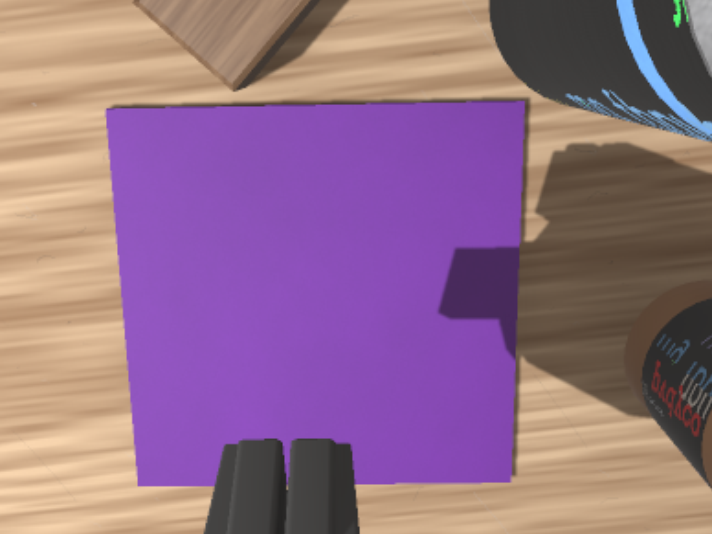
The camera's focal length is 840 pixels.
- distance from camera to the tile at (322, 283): 9.0 inches.
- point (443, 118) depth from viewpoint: 8.5 inches.
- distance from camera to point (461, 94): 8.6 inches.
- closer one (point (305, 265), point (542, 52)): Point (542, 52).
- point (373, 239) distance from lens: 8.8 inches.
